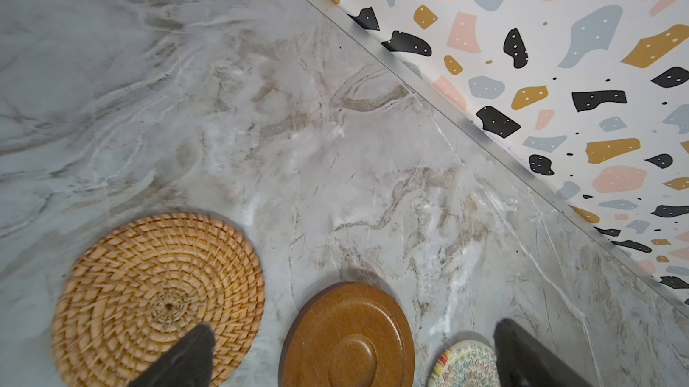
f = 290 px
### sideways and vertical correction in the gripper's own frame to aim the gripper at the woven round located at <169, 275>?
Shift 11 cm left and 4 cm down.

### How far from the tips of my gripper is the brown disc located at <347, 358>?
roughly 14 cm

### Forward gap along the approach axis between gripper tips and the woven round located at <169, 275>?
That'd be 7 cm.

